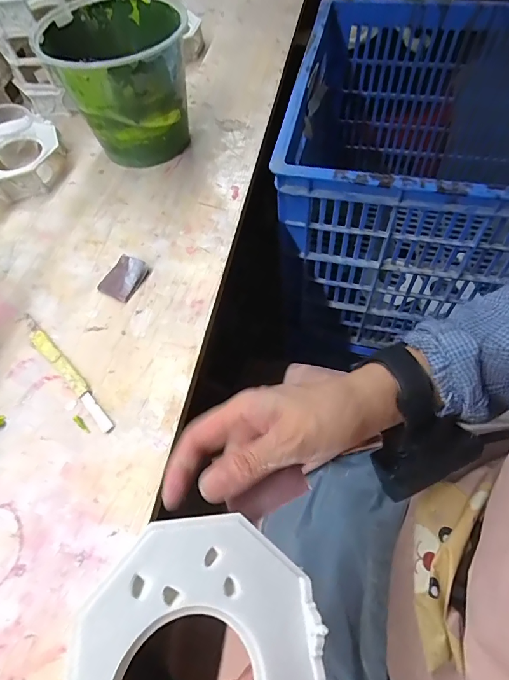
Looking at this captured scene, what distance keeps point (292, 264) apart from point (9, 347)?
0.41m

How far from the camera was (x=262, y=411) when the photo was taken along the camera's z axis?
249 millimetres

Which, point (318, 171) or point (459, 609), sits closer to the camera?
point (459, 609)

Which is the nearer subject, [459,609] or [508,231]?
[459,609]

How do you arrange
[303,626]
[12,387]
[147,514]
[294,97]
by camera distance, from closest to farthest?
[303,626] < [147,514] < [12,387] < [294,97]

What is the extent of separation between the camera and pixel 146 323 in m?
0.41

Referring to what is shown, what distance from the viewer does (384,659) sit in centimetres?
29.6

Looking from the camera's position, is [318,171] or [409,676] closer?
[409,676]

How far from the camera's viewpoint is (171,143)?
1.691 feet

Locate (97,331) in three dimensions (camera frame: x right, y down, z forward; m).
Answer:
(-0.157, -0.009, 0.407)

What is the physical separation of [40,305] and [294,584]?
0.36 m

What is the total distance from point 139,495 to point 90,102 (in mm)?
412

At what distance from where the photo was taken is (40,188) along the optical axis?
0.51 meters

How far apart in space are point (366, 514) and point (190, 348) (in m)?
0.23

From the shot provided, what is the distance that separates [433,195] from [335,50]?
17.90 inches

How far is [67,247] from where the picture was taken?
1.541ft

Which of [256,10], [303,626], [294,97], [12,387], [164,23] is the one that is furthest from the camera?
[256,10]

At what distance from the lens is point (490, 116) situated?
2.863 ft

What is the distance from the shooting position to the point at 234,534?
220 mm

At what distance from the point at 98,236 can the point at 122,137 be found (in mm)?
126

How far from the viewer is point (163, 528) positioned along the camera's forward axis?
8.25 inches

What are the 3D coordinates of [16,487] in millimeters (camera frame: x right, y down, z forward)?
(-195, 121, 335)

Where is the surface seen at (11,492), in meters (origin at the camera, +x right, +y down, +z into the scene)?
(-0.198, 0.124, 0.334)
